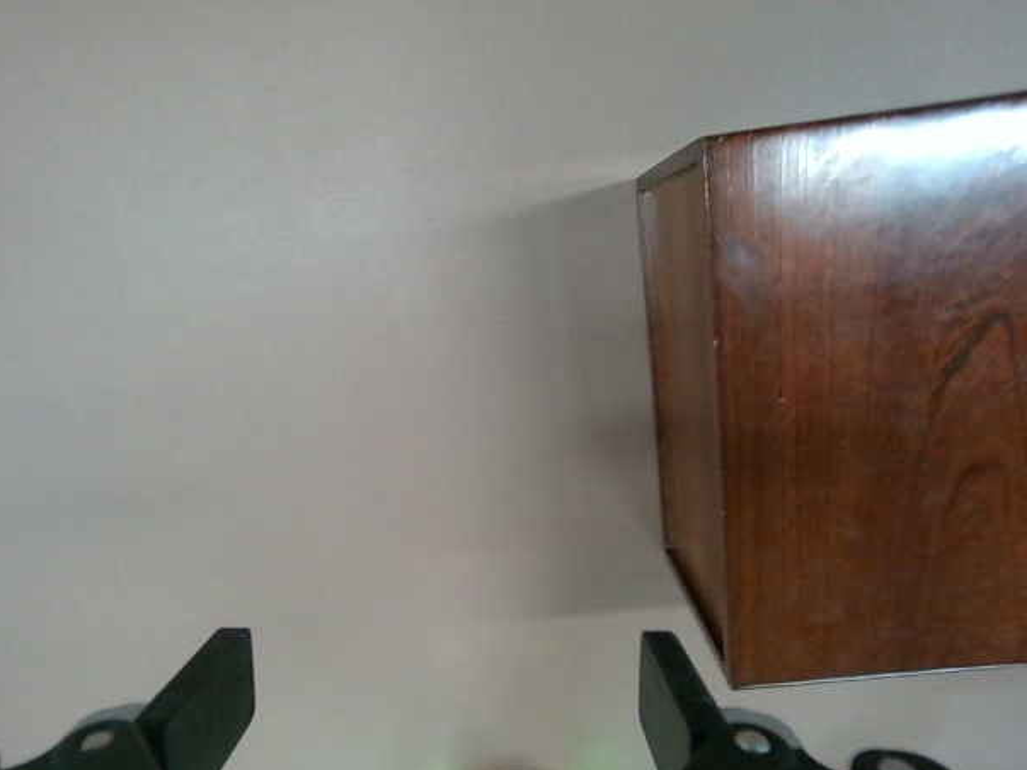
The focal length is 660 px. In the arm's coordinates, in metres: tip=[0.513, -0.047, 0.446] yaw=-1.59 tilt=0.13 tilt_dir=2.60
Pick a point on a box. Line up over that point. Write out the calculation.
Box: pixel (859, 392)
Spot straight below the gripper: (508, 385)
Gap right in the picture: about 0.212 m
Gap up in the picture: about 0.026 m
Picture right, in the arm's axes = (cos(yaw), sin(yaw)) = (cos(-1.59), sin(-1.59)) = (-0.019, -1.000)
Picture up, in the arm's axes = (-sin(yaw), cos(yaw)) = (1.000, -0.019)
Move = gap right * picture right + gap up * picture up = 0.212 * (-0.019, -1.000) + 0.026 * (1.000, -0.019) = (0.022, -0.212) m
New position = tip + move = (0.513, -0.047) + (0.022, -0.212) = (0.535, -0.259) m
Distance to move = sqrt(0.022^2 + (-0.212)^2) = 0.213 m
Lined up to begin with (within 0.02 m)? 0.213 >= 0.02, so no
